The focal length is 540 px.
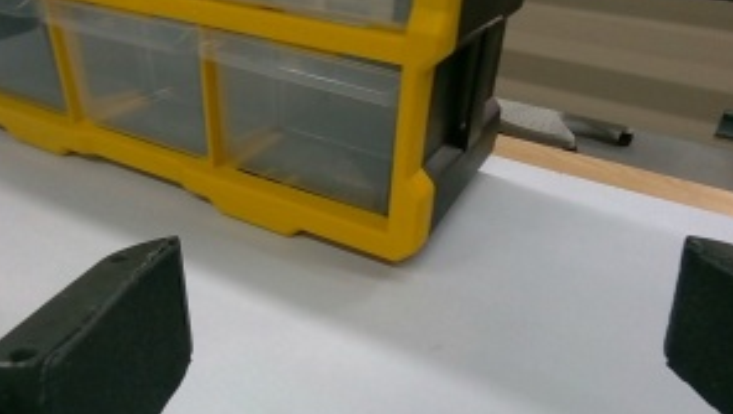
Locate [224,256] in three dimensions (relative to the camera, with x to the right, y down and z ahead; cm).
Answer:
(-7.6, 2.7, 28.8)

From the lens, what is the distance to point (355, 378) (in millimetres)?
219

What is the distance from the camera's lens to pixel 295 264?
285mm

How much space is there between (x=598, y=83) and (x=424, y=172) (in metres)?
1.19

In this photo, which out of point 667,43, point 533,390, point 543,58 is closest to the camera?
point 533,390

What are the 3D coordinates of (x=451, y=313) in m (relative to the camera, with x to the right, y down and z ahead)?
(0.041, 0.051, 0.257)

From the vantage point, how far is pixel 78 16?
31.4 cm

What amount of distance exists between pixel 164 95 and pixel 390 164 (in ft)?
0.50

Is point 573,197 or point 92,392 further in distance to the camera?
point 573,197

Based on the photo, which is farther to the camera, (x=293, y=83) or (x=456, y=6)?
(x=293, y=83)

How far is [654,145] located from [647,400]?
201.9 centimetres

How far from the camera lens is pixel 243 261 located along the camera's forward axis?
28.5cm

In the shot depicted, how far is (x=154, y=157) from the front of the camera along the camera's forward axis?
0.34 m

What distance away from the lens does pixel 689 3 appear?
1127mm

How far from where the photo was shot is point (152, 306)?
0.268 ft

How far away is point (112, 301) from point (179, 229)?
0.25 metres

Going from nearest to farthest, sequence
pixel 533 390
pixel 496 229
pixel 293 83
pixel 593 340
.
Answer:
pixel 533 390, pixel 593 340, pixel 293 83, pixel 496 229

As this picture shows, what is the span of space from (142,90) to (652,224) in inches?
13.05

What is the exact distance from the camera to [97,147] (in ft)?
1.18

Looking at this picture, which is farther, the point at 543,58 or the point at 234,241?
the point at 543,58

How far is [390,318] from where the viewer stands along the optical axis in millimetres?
252

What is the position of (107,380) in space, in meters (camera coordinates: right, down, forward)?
(-0.034, 0.023, 0.070)

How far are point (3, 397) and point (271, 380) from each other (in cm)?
16.6
